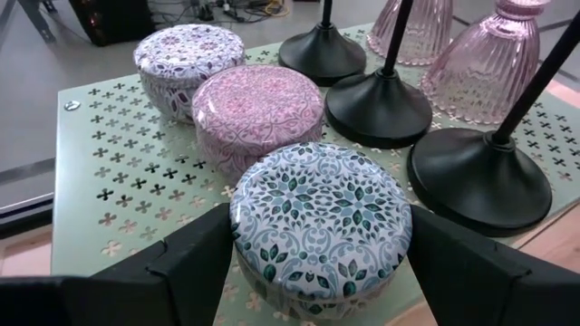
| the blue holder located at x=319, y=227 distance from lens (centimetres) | 9.2 |
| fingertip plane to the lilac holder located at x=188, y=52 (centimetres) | 7.4 |
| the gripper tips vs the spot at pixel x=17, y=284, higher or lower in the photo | higher |
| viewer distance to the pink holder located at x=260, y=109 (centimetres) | 13.4 |
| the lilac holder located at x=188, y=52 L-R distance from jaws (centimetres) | left: 6.7 |
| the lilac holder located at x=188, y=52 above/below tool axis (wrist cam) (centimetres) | up: 5.9 |
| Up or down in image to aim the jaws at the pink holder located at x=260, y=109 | up |
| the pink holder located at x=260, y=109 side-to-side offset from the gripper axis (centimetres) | left: 2.5 |
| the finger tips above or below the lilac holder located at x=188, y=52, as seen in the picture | below |
